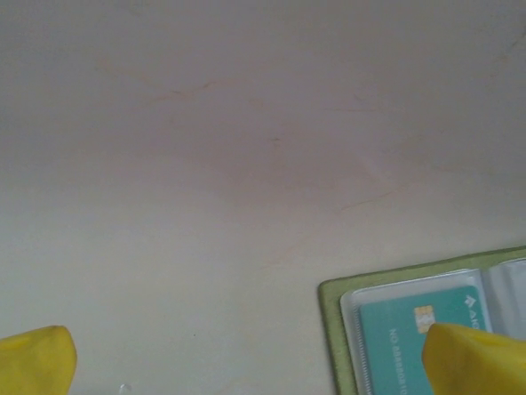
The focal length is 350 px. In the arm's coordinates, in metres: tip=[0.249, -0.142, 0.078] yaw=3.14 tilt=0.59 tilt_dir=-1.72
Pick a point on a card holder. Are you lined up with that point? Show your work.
Card holder: at (336, 355)
Going straight down, the gripper lands at: (233, 309)
Gap right in the picture: about 0.046 m
Gap up in the picture: about -0.021 m
Picture right, in the arm's axes = (cos(yaw), sin(yaw)) = (cos(3.14), sin(3.14)) = (-1.000, 0.002)
Picture up, in the arm's axes = (-sin(yaw), cos(yaw)) = (-0.002, -1.000)
Move = gap right * picture right + gap up * picture up = 0.046 * (-1.000, 0.002) + (-0.021) * (-0.002, -1.000) = (-0.046, 0.021) m
Goal = tip + move = (0.249, -0.142) + (-0.046, 0.021) = (0.203, -0.121) m
Length of the move = sqrt((-0.046)^2 + 0.021^2) = 0.051 m
Lined up (within 0.02 m)? 0.051 >= 0.02, so no
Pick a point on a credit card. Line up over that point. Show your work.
Credit card: at (401, 355)
Going straight down, the gripper lands at: (233, 309)
Gap right in the picture: about 0.073 m
Gap up in the picture: about -0.020 m
Picture right, in the arm's axes = (cos(yaw), sin(yaw)) = (cos(3.14), sin(3.14)) = (-1.000, 0.002)
Picture up, in the arm's axes = (-sin(yaw), cos(yaw)) = (-0.002, -1.000)
Move = gap right * picture right + gap up * picture up = 0.073 * (-1.000, 0.002) + (-0.020) * (-0.002, -1.000) = (-0.073, 0.020) m
Goal = tip + move = (0.249, -0.142) + (-0.073, 0.020) = (0.176, -0.122) m
Length of the move = sqrt((-0.073)^2 + 0.020^2) = 0.076 m
Already lined up (within 0.02 m)? 0.076 >= 0.02, so no
